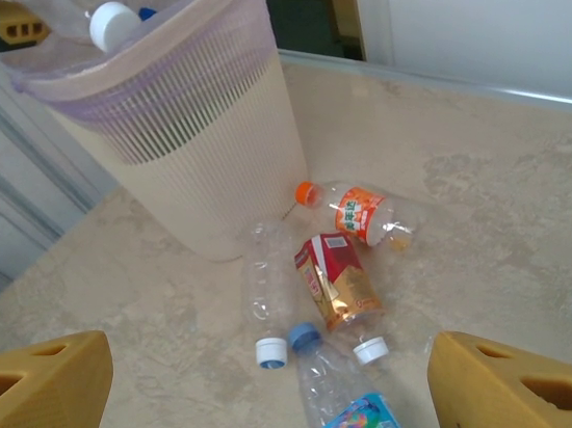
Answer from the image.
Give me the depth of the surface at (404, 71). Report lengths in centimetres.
approx. 67.6 cm
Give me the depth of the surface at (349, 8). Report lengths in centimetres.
approx. 74.3 cm
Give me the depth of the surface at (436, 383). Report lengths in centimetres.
approx. 9.4 cm
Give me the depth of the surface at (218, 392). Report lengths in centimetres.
approx. 42.9 cm
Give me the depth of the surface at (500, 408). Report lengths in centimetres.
approx. 6.9 cm
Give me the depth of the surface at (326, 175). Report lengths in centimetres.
approx. 58.2 cm
